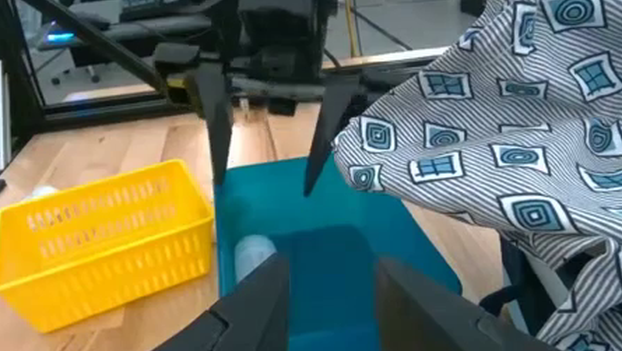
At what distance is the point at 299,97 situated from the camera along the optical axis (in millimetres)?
329

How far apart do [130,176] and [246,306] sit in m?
0.346

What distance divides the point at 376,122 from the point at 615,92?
8.9 centimetres

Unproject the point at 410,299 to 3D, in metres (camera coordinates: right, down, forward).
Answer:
(0.018, 0.023, 0.084)

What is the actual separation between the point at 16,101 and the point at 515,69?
0.658 meters

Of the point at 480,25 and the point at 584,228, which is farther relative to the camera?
the point at 480,25

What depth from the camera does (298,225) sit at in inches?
15.21

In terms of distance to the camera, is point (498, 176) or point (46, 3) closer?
point (498, 176)

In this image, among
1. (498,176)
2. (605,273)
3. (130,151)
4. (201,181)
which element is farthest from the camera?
(130,151)

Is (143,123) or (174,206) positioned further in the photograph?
(143,123)

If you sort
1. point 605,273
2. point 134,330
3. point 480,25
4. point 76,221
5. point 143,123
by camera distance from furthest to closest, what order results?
point 143,123 > point 76,221 > point 134,330 > point 480,25 > point 605,273

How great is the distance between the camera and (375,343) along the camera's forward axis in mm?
228

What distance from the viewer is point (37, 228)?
35.9cm

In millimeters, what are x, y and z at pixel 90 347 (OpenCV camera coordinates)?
(-150, 117, 298)

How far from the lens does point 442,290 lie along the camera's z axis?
0.085 meters

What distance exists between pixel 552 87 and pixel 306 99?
0.602ft

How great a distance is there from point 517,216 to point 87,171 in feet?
1.682

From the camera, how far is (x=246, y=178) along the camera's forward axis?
36.7 cm

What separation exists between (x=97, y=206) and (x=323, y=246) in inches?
7.69

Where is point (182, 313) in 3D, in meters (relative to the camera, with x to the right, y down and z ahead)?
(-0.093, 0.100, 0.320)

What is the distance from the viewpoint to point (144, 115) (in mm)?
664

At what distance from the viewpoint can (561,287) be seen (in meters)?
0.172

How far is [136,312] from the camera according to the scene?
324mm
